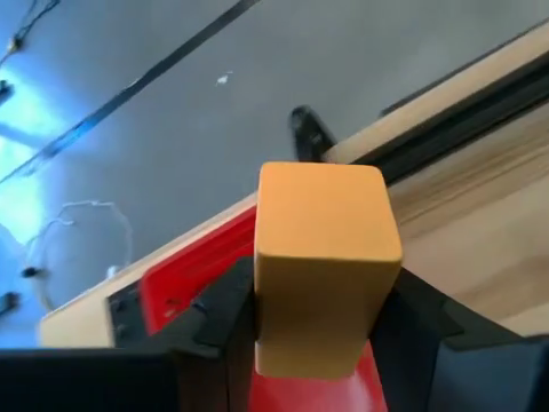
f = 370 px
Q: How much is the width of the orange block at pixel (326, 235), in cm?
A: 2.9 cm.
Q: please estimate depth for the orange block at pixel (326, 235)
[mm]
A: 78 mm.
